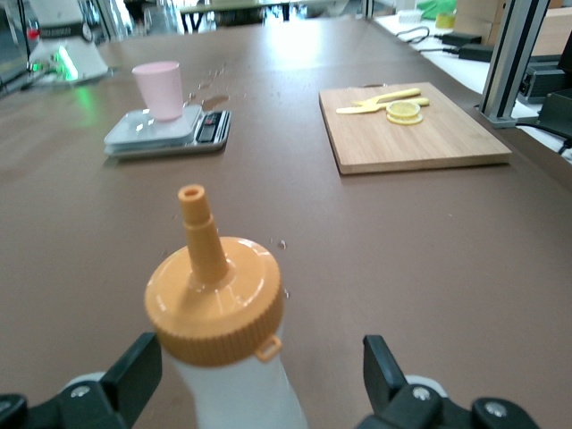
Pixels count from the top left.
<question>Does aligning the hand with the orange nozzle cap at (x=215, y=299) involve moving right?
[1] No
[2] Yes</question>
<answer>1</answer>
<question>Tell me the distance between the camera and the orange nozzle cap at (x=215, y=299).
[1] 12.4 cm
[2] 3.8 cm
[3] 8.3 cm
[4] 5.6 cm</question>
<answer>1</answer>
